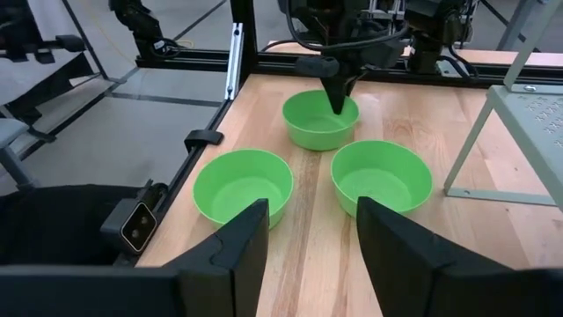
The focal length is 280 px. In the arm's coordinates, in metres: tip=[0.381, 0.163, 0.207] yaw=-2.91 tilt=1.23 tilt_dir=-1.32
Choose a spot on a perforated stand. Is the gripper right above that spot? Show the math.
Perforated stand: pixel (526, 105)
Spot straight below the gripper: below the picture
Gap right in the picture ~ 0.199 m
Gap up in the picture ~ 0.145 m
Picture right, in the arm's axes = (cos(yaw), sin(yaw)) = (cos(-2.91), sin(-2.91)) = (-0.973, -0.230)
Picture up, in the arm's axes = (-sin(yaw), cos(yaw)) = (0.230, -0.973)
Move = gap right * picture right + gap up * picture up = 0.199 * (-0.973, -0.230) + 0.145 * (0.230, -0.973) = (-0.160, -0.187) m
Target = tip + move = (0.381, 0.163) + (-0.160, -0.187) = (0.221, -0.024) m
Distance to move = sqrt((-0.160)**2 + (-0.187)**2) = 0.246 m
Lined up (within 0.02 m)? 0.246 >= 0.02, so no
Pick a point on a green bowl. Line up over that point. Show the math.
Green bowl: pixel (380, 172)
Spot straight below the gripper: below the picture
Gap right in the picture ~ 0.112 m
Gap up in the picture ~ 0.219 m
Picture right, in the arm's axes = (cos(yaw), sin(yaw)) = (cos(-2.91), sin(-2.91)) = (-0.973, -0.230)
Picture up, in the arm's axes = (-sin(yaw), cos(yaw)) = (0.230, -0.973)
Move = gap right * picture right + gap up * picture up = 0.112 * (-0.973, -0.230) + 0.219 * (0.230, -0.973) = (-0.059, -0.239) m
Target = tip + move = (0.381, 0.163) + (-0.059, -0.239) = (0.322, -0.076) m
Distance to move = sqrt((-0.059)**2 + (-0.239)**2) = 0.246 m
Lined up already (within 0.02 m)? 0.246 >= 0.02, so no
